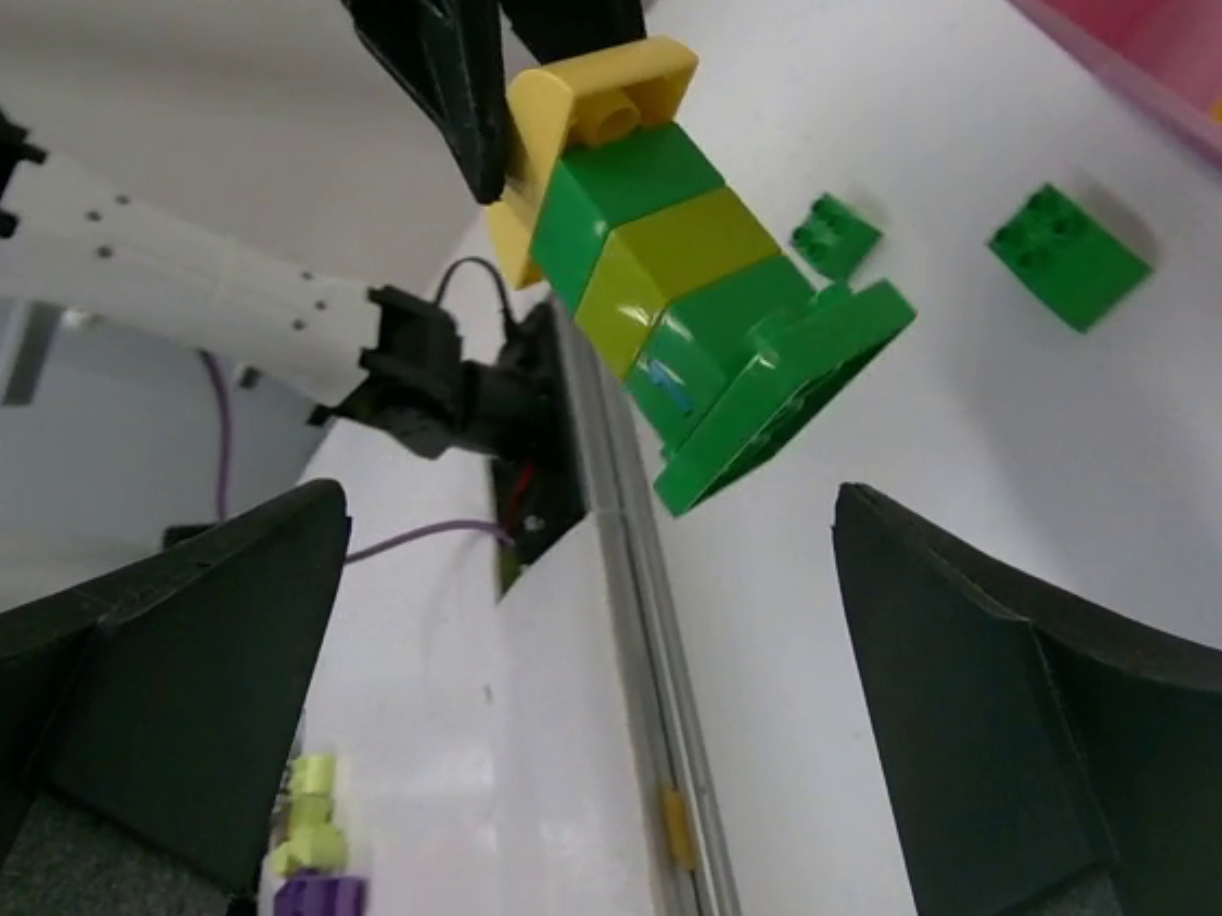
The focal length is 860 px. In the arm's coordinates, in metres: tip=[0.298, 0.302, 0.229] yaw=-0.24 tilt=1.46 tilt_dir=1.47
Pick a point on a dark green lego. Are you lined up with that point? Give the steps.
Dark green lego: at (1071, 263)
Spot straight below the gripper: (1139, 663)
Offset right in the picture ≈ 0.023 m (as if seen from straight overhead; perspective puts the point's pixel left of the landing spot)
Offset up in the picture ≈ 0.132 m
Picture right, in the arm's axes = (cos(yaw), sin(yaw)) = (cos(-0.24), sin(-0.24)) = (0.971, -0.238)
Picture up, in the arm's axes = (-sin(yaw), cos(yaw)) = (0.238, 0.971)
Move = offset right × picture right + offset up × picture up = 0.023 × (0.971, -0.238) + 0.132 × (0.238, 0.971) = (0.054, 0.123) m
Target = tip + move = (0.298, 0.302) + (0.054, 0.123) = (0.352, 0.425) m
Distance to move = √(0.054² + 0.123²) = 0.134 m
Lined up (within 0.02 m)? 0.134 ≥ 0.02, so no
